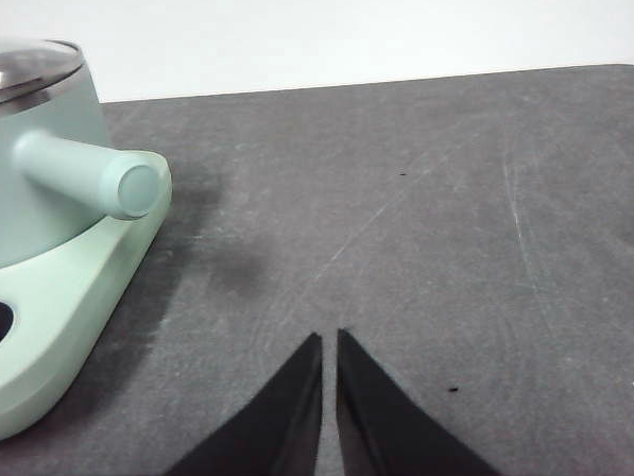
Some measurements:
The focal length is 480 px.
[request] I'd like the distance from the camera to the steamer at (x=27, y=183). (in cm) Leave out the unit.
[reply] 26.1
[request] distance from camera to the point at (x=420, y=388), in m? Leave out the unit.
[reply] 0.250
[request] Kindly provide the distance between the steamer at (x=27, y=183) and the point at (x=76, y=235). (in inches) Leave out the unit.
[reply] 1.8
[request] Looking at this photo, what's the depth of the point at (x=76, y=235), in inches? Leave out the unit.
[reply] 11.6
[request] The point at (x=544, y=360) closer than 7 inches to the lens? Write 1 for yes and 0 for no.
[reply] 0
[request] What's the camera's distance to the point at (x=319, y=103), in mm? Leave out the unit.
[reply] 633
